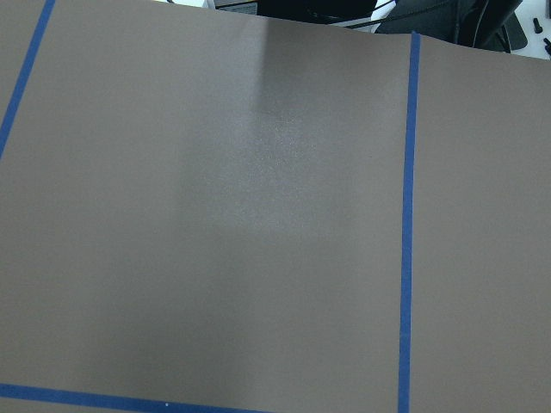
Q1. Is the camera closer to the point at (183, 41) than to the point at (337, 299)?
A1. no

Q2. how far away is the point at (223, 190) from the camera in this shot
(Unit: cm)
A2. 38.4 cm

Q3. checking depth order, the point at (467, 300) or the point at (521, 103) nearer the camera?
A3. the point at (467, 300)

